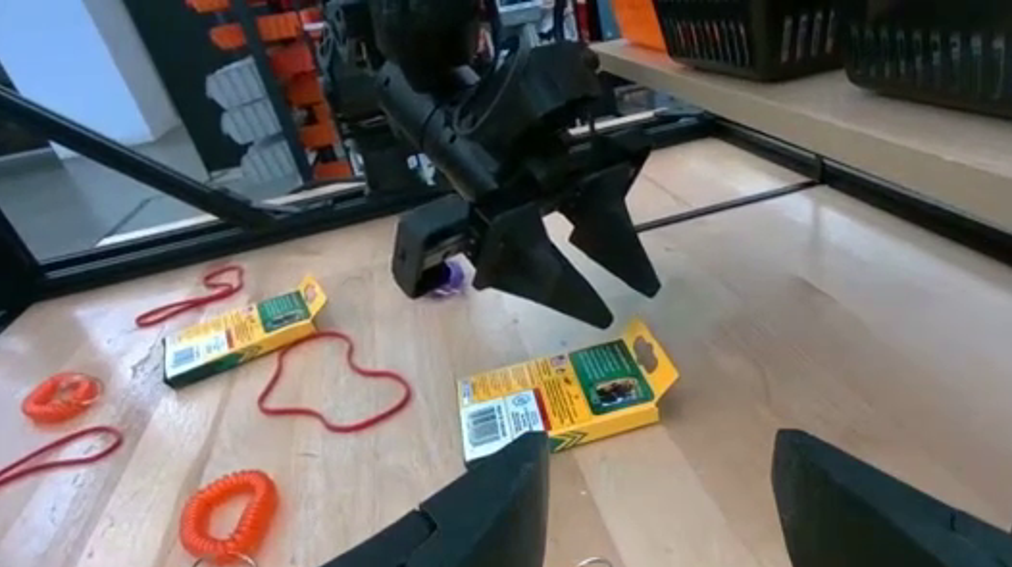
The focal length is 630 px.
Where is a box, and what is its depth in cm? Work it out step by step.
Location: (581, 394)
Endpoints: (463, 432), (671, 362)
Size in the image = sqrt((671 - 463)**2 + (432 - 362)**2) = 219 px
Real size ~ 11.1 cm
Distance = focal length * real size / size in the image = 630 * 11.1 / 219 = 31.9 cm
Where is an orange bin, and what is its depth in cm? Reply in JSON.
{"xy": [645, 27], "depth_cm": 37.5}
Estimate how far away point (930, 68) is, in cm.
18.2
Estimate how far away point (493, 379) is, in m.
0.34
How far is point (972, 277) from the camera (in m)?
0.38
